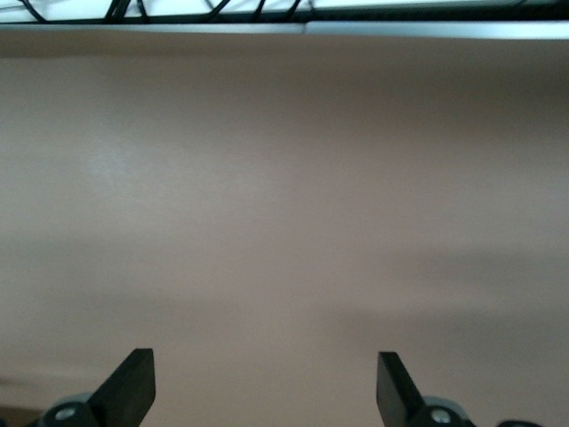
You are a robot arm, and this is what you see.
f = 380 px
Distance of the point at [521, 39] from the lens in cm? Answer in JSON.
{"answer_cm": 34.8}
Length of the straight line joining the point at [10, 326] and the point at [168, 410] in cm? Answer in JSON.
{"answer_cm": 20.1}
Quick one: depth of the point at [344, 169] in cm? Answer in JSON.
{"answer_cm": 37.0}
